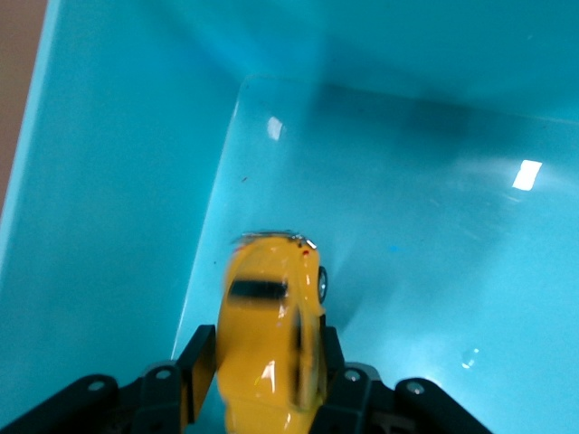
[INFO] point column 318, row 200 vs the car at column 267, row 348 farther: point column 318, row 200
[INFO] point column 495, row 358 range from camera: 15.4 cm
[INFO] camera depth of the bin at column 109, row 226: 13.9 cm
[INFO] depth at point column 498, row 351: 15.4 cm
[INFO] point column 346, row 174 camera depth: 17.8 cm
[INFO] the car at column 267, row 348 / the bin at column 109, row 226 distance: 7.9 cm
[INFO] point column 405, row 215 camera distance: 16.8 cm
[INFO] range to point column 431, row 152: 16.5 cm
